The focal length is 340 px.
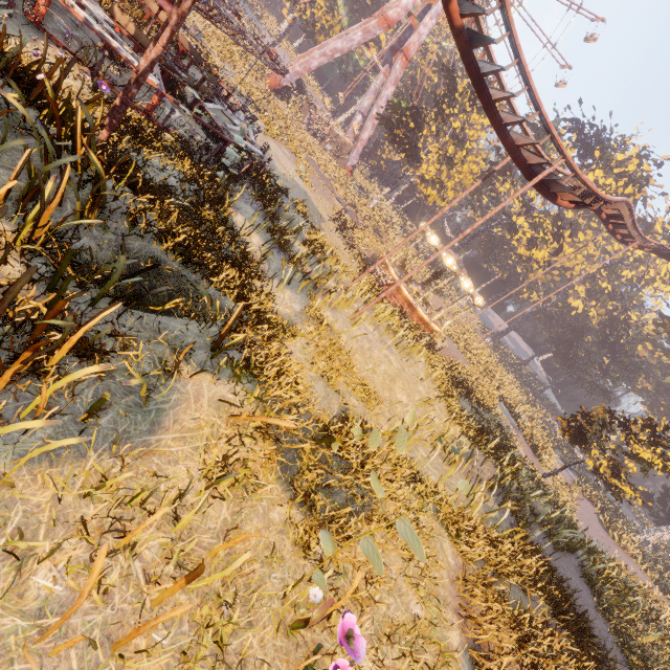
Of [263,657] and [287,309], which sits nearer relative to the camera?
[263,657]

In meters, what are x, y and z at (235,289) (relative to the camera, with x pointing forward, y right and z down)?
(7.06, -2.11, -0.96)

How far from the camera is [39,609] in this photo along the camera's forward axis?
2.56 meters

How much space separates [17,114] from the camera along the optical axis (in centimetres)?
519

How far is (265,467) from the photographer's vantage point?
15.9 feet

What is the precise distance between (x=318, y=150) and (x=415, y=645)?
2026 inches

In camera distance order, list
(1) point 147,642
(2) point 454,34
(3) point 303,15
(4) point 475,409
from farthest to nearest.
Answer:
(3) point 303,15 > (4) point 475,409 > (2) point 454,34 > (1) point 147,642

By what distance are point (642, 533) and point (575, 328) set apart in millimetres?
28992

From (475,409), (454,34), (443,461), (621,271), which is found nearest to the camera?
(454,34)

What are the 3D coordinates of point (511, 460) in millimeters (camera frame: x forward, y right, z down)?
(15852, 8347, 5920)

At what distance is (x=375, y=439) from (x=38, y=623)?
393cm

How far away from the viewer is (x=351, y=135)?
177ft

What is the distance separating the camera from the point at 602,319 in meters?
62.0

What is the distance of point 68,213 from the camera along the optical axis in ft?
16.8

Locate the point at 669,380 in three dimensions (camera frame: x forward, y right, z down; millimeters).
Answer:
(44438, 44368, 6041)

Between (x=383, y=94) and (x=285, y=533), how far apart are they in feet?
177

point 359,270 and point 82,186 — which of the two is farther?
point 359,270

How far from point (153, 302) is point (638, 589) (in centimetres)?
2583

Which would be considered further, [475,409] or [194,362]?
[475,409]

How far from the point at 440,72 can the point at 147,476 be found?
80.5 m

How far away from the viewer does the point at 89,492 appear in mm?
3115

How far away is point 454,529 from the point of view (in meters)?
7.62

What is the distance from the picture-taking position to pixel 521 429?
94.9 feet
